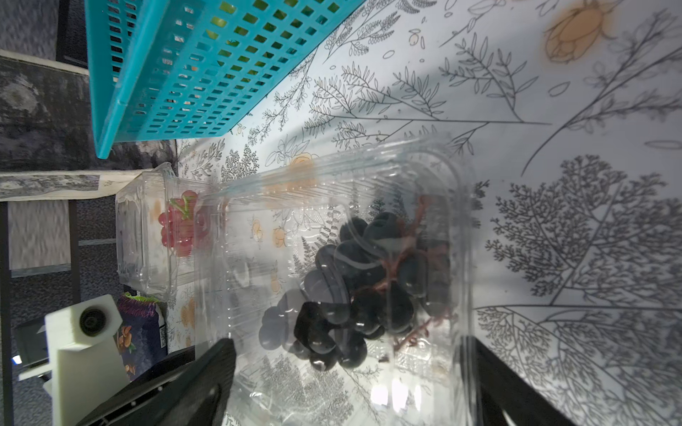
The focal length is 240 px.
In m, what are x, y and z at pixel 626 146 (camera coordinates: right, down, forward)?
(0.108, -0.025, 0.091)

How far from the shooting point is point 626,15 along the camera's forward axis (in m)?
0.091

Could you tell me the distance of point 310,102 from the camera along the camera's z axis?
196 mm

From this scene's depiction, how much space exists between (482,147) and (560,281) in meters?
0.066

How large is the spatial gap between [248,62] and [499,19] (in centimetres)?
15.7

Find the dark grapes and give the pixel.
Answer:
(353,295)

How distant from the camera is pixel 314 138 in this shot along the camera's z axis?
0.639ft

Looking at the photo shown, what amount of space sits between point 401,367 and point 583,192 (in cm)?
12.5

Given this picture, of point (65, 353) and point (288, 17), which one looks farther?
point (65, 353)

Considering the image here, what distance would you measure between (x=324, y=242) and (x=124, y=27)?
0.299 metres

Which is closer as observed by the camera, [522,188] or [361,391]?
[522,188]

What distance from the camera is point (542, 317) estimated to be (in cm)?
10.8

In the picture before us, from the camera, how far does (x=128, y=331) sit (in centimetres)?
43.0

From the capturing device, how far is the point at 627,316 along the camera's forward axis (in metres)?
0.092

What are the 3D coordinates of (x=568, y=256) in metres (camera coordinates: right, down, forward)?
(0.096, 0.017, 0.102)

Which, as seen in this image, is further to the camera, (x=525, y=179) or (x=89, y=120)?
(x=89, y=120)

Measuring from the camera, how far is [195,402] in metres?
0.075

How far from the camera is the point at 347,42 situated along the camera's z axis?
172 millimetres
